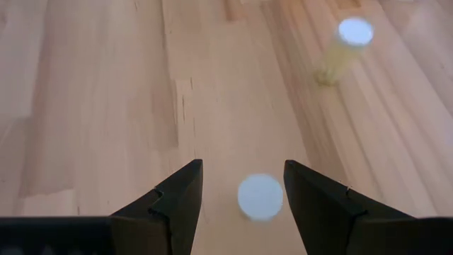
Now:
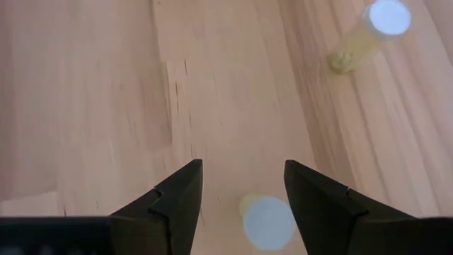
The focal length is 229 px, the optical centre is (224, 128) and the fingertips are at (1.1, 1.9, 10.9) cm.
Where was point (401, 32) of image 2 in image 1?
[367, 41]
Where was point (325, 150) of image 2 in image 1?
[318, 152]
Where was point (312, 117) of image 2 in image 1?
[304, 123]
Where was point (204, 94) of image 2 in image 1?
[207, 105]
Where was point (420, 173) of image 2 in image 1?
[412, 173]
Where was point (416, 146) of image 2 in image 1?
[404, 149]
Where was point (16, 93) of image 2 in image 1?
[48, 106]
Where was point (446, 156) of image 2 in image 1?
[435, 157]
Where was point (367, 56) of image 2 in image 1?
[345, 65]
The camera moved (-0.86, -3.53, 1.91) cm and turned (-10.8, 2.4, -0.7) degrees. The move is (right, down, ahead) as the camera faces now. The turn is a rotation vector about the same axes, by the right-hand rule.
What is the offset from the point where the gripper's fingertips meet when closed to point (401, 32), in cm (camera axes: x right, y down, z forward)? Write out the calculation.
Same point in image 1: (367, 41)
Lens distortion: small
Corrected for the turn = (367, 41) rotated by (10.8, -2.4, 0.7) degrees = (368, -8)
Parallax in y = -8 − 32 = -40 px
Pixels from centre = -8 − 128 = -136 px
Depth = (focal length × move down − pixels from centre × move ahead) / parallax = (229 × (-3.53) − (-136) × 1.91) / (-40) = (-808.37 − (-259.76)) / (-40) = -548.61 / (-40) = 13.7 cm
Right of the camera = (x − centre x) × depth / focal length = (401 − 224) × 13.7 / 229 = 10.6 cm
Down from the camera = (y − centre y) × depth / focal length = (32 − 128) × 13.7 / 229 = -5.7 cm
From the fingertips = (right, down, depth) − fingertips = (10.6, -5.7, 13.7) − (1.1, 1.9, 10.9) = (9.5, -7.6, 2.8) cm
Between the fingers? no
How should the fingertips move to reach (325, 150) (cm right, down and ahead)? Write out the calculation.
Same point in image 1: (318, 152)
Lens distortion: small
Corrected for the turn = (318, 152) rotated by (10.8, -2.4, 0.7) degrees = (307, 110)
Parallax in y = 110 − 150 = -40 px
Pixels from centre = 110 − 128 = -18 px
Depth = (focal length × move down − pixels from centre × move ahead) / parallax = (229 × (-3.53) − (-18) × 1.91) / (-40) = (-808.37 − (-34.38)) / (-40) = -773.99 / (-40) = 19.3 cm
Right of the camera = (x − centre x) × depth / focal length = (325 − 224) × 19.3 / 229 = 8.5 cm
Down from the camera = (y − centre y) × depth / focal length = (150 − 128) × 19.3 / 229 = 1.9 cm
From the fingertips = (right, down, depth) − fingertips = (8.5, 1.9, 19.3) − (1.1, 1.9, 10.9) = (7.4, 0.0, 8.4) cm
Between the fingers? no
